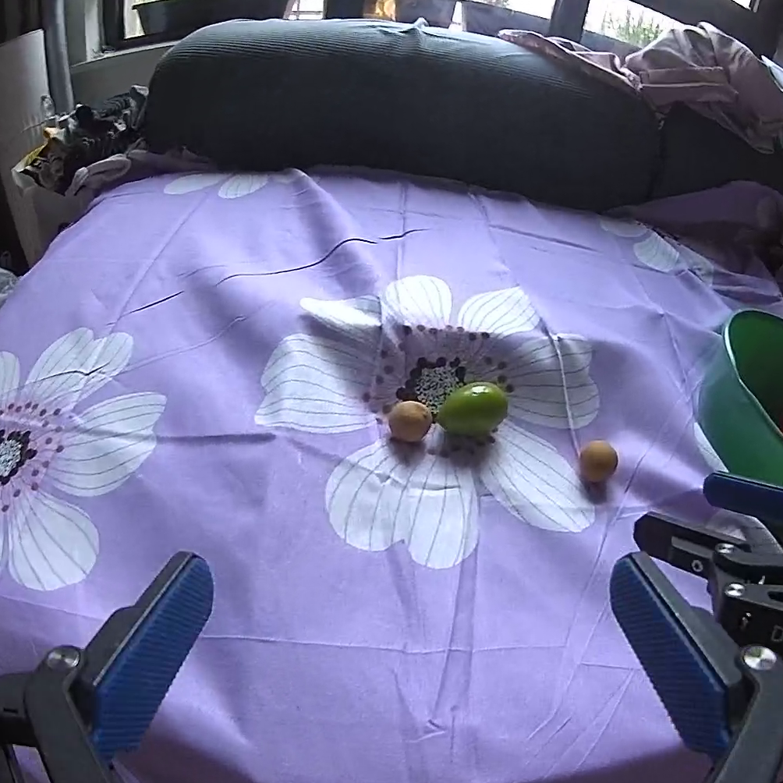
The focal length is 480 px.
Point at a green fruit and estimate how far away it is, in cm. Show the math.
Pixel: (474, 409)
Edges: (439, 409), (508, 409)
Size in the image = 508 - 439 = 69 px
Real size ≈ 4.4 cm
Depth = focal length × real size / size in the image = 480 × 4.4 / 69 = 30.6 cm
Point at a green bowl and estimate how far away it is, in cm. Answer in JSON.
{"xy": [768, 370], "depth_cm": 37.2}
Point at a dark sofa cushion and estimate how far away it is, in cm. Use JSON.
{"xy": [253, 95], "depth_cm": 51.0}
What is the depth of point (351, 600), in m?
0.210
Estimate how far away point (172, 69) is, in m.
0.479
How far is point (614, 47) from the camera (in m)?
0.962
